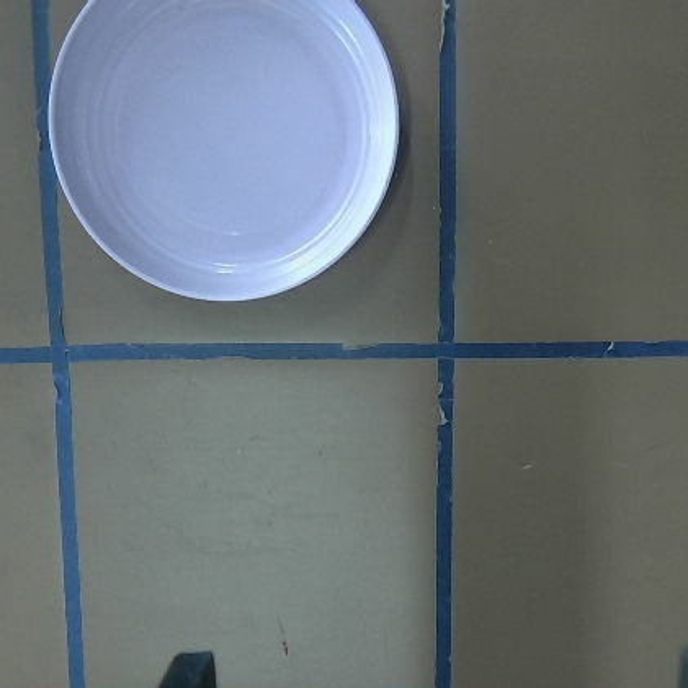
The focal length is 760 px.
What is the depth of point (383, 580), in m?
0.491
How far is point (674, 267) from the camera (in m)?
0.463
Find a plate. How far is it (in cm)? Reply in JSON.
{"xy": [224, 129], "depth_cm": 45.4}
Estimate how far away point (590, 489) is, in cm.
48.2
